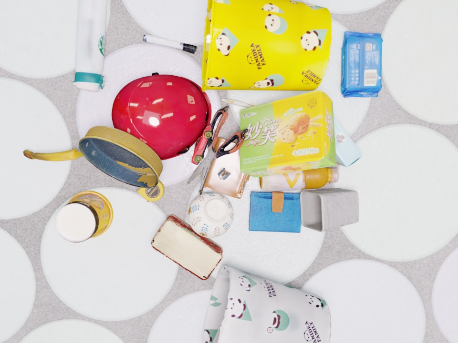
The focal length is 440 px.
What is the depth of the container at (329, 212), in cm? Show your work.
Edge pixels: (300, 210), (359, 210)
True size ~ 14.1 cm
Size in the image = 359 - 300 = 59 px
Depth = focal length * true size / size in the image = 440 * 14.1 / 59 = 105.2 cm
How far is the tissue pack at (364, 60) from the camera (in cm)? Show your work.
Edge pixels: (362, 32), (361, 97)
True size ~ 15.4 cm
Size in the image = sqrt((362 - 361)**2 + (97 - 32)**2) = 65 px
Depth = focal length * true size / size in the image = 440 * 15.4 / 65 = 104.2 cm
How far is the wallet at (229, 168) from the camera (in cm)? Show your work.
Edge pixels: (241, 132), (220, 193)
True size ~ 16.1 cm
Size in the image = sqrt((241 - 220)**2 + (193 - 132)**2) = 65 px
Depth = focal length * true size / size in the image = 440 * 16.1 / 65 = 109.0 cm
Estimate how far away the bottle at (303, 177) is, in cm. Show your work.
Edge pixels: (259, 186), (338, 175)
True size ~ 19.2 cm
Size in the image = sqrt((338 - 259)**2 + (186 - 175)**2) = 80 px
Depth = focal length * true size / size in the image = 440 * 19.2 / 80 = 105.6 cm
